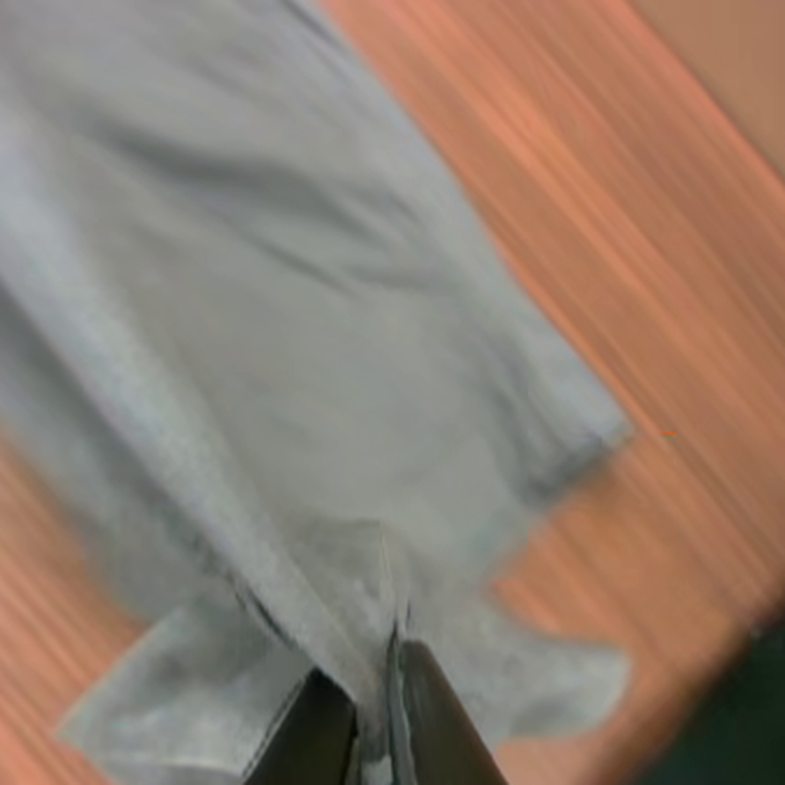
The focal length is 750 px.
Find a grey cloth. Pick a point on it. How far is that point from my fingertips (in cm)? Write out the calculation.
Where the fingertips would meet: at (370, 677), depth: about 9.5 cm
Grey cloth: at (218, 299), depth: about 39.8 cm
Ahead = object depth - fingertip depth = 39.8 - 9.5 = 30.3 cm
Right of the fingertips: about -8.1 cm
Down from the fingertips: about -8.9 cm
Straight-line distance = sqrt(ahead^2 + right^2 + down^2) = sqrt(30.3^2 + (-8.1)^2 + (-8.9)^2) = 32.6 cm
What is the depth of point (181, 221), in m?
0.399
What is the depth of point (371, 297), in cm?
42.3
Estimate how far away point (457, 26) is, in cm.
50.4
